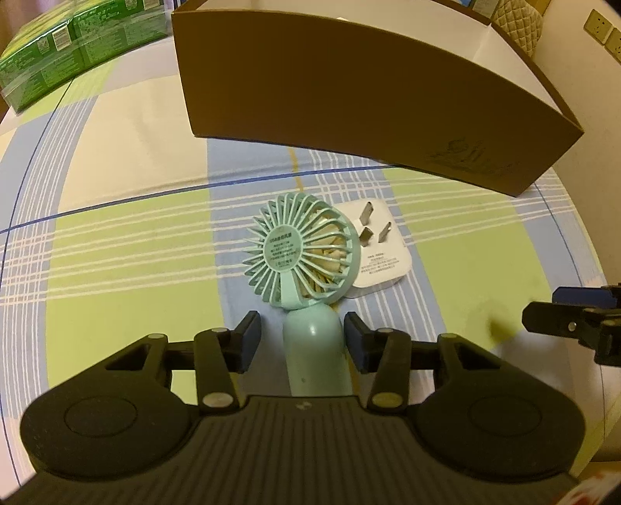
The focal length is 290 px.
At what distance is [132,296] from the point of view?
0.17 m

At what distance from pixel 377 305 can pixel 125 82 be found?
0.36 metres

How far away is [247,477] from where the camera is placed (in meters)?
0.04

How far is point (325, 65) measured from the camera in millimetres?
161

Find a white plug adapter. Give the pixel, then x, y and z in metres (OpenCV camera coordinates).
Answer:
(378, 264), at (0.045, 0.010, 0.172)

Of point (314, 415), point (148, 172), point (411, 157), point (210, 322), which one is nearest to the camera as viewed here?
point (314, 415)

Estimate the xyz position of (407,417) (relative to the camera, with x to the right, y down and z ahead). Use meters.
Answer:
(0.024, 0.039, 0.056)

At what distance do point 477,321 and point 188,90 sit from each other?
0.28 meters

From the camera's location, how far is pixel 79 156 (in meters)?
0.21

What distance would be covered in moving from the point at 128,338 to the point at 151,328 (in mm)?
18

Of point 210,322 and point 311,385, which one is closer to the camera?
point 311,385

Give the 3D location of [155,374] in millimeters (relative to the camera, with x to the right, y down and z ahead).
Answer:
(-42, 36, 69)

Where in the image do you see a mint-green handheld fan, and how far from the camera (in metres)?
(303,256), 0.147 metres

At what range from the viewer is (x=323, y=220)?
156 mm

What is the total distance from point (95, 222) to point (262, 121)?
0.16 metres

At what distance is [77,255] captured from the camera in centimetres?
17.4

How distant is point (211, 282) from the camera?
0.18m

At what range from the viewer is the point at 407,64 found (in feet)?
0.49

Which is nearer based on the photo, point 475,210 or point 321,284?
point 321,284
